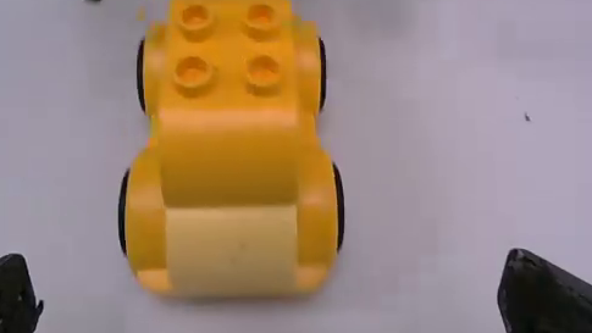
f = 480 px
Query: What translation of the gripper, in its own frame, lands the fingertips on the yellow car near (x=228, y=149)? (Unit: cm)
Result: Left by 0.9 cm, then up by 1.6 cm, then forward by 2.3 cm.
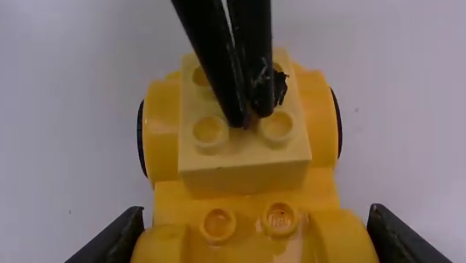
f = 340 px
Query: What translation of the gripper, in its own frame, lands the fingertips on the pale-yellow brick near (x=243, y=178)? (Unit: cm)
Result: Left by 0.4 cm, then up by 1.8 cm, then back by 0.1 cm.
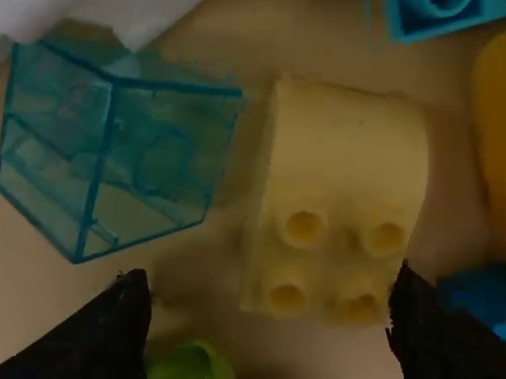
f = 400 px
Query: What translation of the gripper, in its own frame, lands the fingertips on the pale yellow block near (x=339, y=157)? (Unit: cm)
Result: Right by 1.3 cm, then up by 3.8 cm, then back by 0.3 cm.
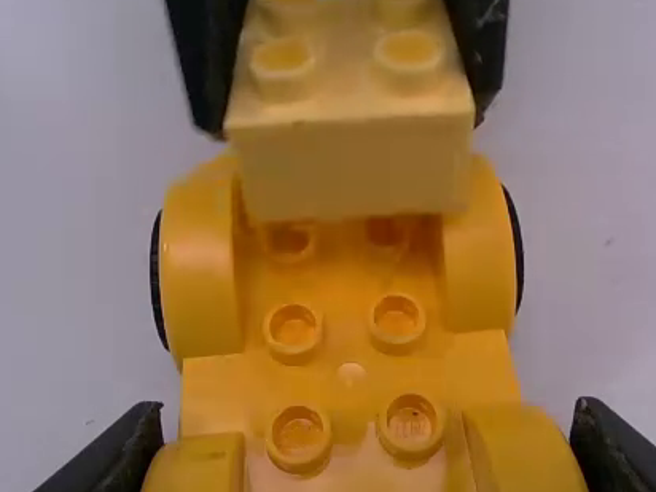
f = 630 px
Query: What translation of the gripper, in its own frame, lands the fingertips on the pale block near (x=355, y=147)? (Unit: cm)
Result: Left by 0.3 cm, then up by 4.3 cm, then forward by 0.9 cm.
